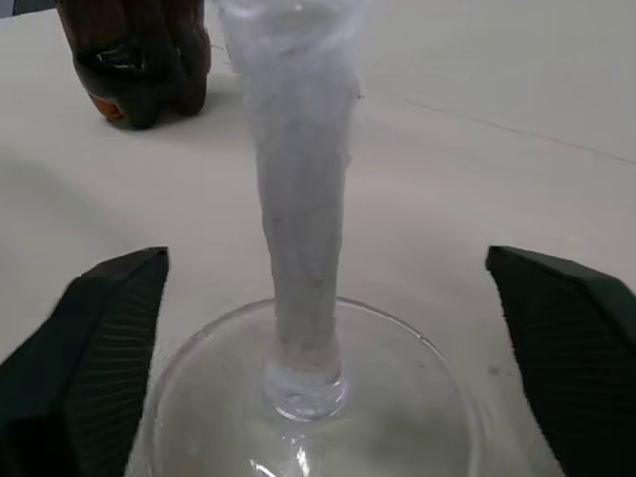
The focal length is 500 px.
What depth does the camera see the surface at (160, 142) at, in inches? 9.7
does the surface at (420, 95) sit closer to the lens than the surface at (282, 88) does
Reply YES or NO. NO
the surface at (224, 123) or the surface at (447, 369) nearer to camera surface at (447, 369)
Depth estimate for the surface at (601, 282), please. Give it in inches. 3.0
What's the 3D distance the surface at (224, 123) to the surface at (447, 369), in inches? 7.4
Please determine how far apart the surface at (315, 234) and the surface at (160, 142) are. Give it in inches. 7.6
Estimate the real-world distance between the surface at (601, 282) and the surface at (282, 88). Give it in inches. 2.2
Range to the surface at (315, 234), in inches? 3.0
